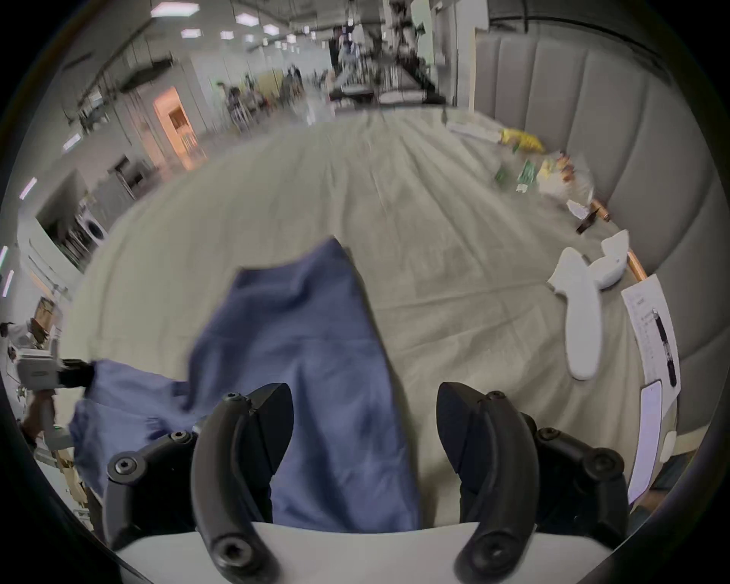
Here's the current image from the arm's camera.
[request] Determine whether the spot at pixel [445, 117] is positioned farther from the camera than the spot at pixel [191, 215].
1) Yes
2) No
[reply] 1)
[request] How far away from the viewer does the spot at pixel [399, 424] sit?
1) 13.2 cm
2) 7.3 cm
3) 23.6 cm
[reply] 1)
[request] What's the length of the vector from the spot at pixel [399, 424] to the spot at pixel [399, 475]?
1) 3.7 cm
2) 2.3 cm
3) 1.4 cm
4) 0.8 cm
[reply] 1)
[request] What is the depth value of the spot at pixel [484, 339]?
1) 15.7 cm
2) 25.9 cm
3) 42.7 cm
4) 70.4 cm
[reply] 1)
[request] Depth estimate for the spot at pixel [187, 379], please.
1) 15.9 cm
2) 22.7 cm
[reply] 1)
